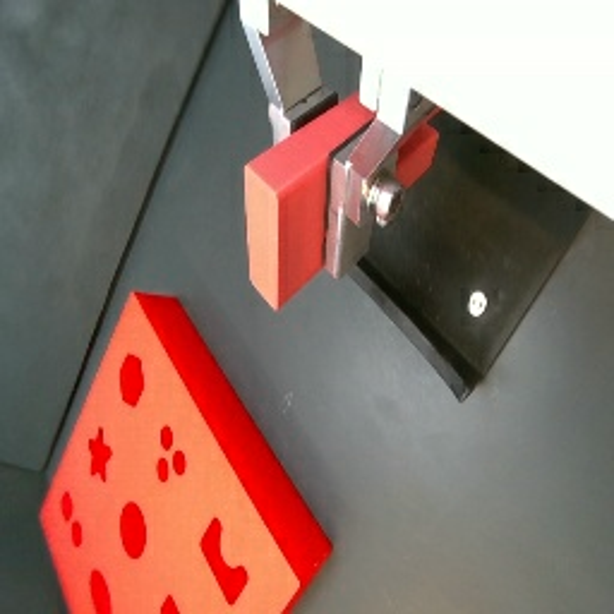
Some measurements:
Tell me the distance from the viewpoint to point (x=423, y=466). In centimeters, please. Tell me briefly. Point (x=423, y=466) sits 24.9 centimeters from the camera.
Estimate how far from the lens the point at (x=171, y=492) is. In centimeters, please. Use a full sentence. The z-distance from the camera to the point at (x=171, y=492) is 29.6 centimeters.
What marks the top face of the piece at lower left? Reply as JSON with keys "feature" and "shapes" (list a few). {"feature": "cut-out shapes", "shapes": ["star", "ovals", "curved shape"]}
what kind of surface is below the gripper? plain dark grey flat surface
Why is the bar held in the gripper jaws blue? The bar in the jaws isn't blue, it's red.
